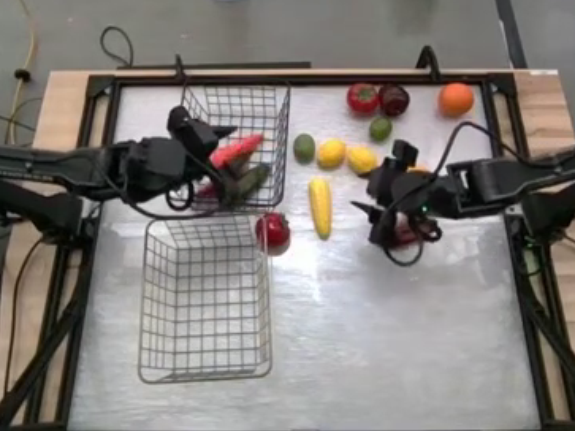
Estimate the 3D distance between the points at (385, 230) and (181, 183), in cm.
33.6
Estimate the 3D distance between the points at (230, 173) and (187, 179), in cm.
6.8
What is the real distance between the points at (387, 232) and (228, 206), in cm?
26.0
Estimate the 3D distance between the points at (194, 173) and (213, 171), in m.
0.04
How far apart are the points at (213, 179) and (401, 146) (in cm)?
31.8
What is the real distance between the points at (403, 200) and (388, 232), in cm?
11.7
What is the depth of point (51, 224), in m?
0.88
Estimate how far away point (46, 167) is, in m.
0.71
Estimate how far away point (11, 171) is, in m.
0.69
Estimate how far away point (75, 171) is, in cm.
71.7
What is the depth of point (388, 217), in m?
0.85
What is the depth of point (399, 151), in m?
0.85
